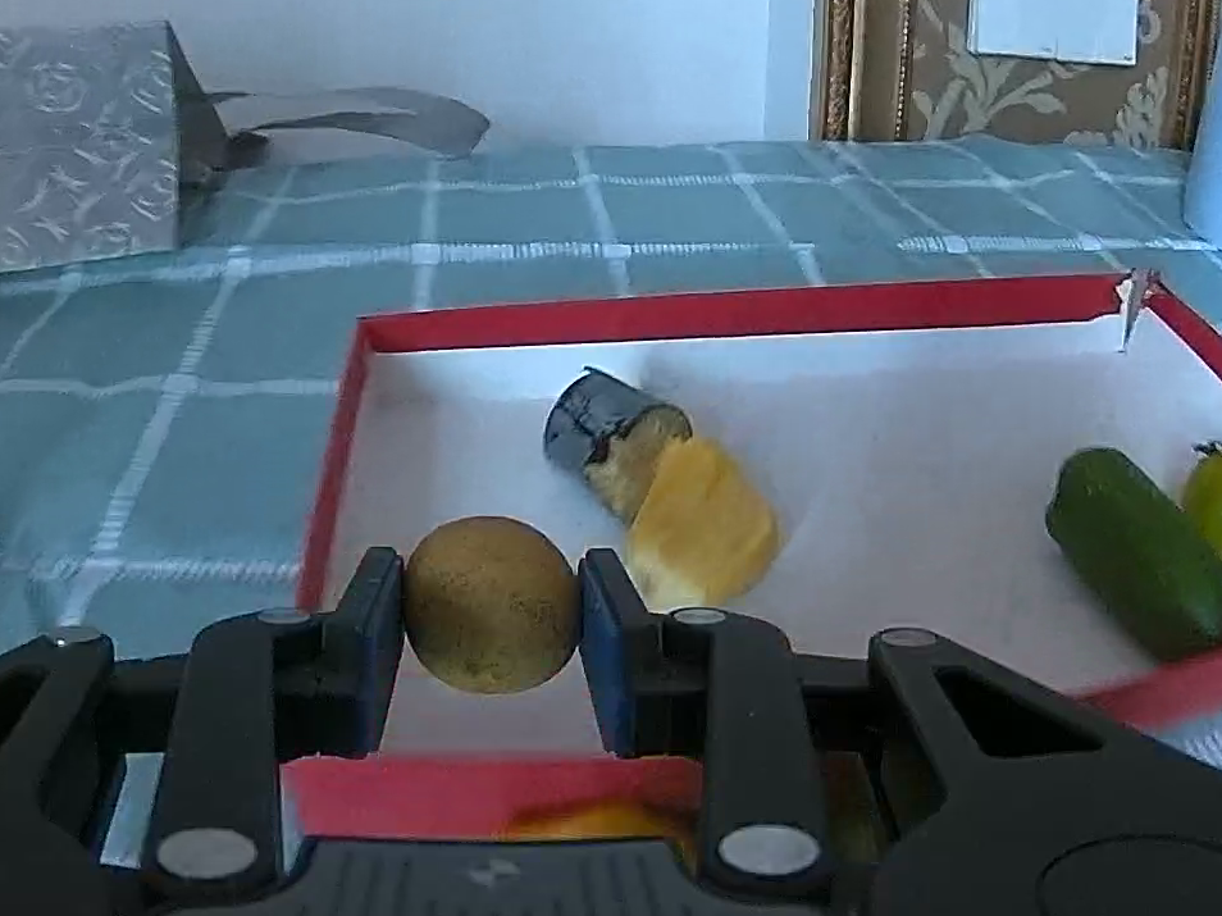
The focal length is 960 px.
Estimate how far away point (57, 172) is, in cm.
44.4
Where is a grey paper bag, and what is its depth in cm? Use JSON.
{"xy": [40, 145], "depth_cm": 44.0}
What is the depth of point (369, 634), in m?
0.108
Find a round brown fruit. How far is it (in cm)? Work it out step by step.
Position in the image: (488, 601)
Edge pixels: (491, 516), (491, 692)
Apparent size = 692 − 516 = 176 px
True size ≈ 2.6 cm
Distance = focal length × true size ÷ apparent size = 960 × 2.6 ÷ 176 = 14.2 cm
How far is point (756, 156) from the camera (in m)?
0.582
